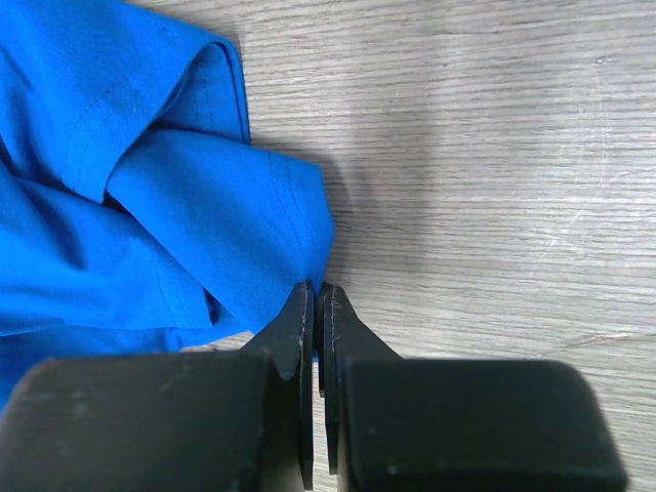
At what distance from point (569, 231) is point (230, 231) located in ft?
0.40

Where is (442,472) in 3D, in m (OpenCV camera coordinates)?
(0.008, 0.016, 0.029)

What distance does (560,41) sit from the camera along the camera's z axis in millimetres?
116

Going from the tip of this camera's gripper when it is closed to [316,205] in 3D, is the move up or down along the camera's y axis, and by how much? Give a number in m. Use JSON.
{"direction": "up", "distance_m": 0.033}

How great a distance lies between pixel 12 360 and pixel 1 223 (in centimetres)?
8.4

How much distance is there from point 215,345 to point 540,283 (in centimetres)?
15.3

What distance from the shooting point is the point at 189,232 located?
15.1cm

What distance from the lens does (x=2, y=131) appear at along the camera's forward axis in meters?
0.16

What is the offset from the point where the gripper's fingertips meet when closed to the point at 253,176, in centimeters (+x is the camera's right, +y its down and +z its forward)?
(-2.6, -4.4, 0.1)

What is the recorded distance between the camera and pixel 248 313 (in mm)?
157

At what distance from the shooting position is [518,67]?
12.1 centimetres

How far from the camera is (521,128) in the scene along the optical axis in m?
0.13

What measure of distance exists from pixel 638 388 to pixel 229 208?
0.557 feet

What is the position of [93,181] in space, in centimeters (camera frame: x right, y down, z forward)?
(-9.1, -2.5, 15.4)

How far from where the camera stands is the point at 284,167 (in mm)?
149

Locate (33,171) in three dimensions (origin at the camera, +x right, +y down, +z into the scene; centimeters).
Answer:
(-12.2, -3.0, 16.3)

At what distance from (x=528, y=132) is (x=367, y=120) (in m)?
0.05

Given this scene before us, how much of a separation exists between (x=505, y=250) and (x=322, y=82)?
0.09 meters

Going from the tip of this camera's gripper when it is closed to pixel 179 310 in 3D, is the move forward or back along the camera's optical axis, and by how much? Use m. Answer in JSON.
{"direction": "forward", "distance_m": 0.023}

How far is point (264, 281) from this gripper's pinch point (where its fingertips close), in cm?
2.4

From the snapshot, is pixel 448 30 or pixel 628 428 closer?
pixel 448 30

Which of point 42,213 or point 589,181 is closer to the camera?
point 589,181

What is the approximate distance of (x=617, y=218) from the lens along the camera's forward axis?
13.0 cm

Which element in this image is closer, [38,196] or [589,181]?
[589,181]

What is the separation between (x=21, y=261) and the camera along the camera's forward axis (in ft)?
0.52
